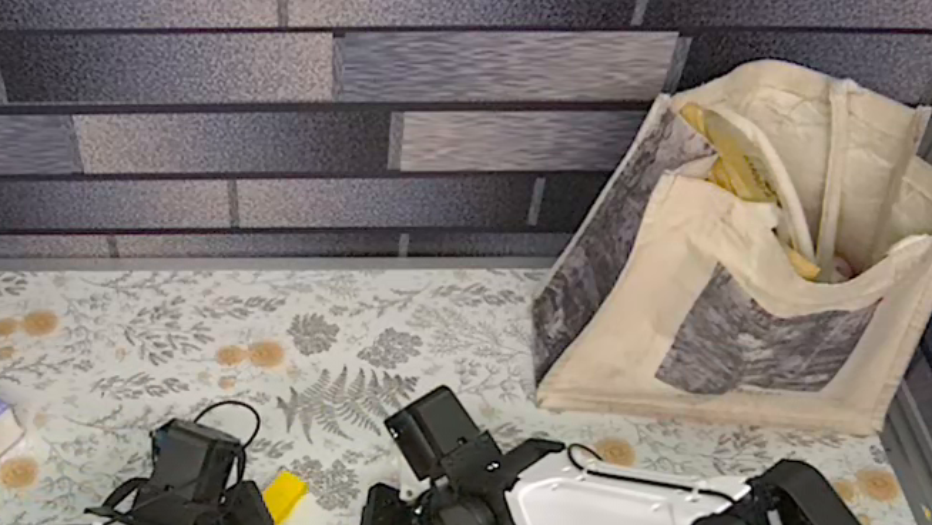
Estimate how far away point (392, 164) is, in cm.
117.6
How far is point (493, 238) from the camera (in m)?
1.261
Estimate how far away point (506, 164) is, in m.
1.171
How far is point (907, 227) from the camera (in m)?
0.947
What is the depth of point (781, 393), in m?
1.026
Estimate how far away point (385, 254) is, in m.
1.272
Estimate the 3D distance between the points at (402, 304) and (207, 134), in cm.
29.4
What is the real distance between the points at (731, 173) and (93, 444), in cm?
67.8
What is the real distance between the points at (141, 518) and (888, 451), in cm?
78.8
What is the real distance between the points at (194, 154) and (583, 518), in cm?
67.0
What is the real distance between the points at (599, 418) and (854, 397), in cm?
25.3
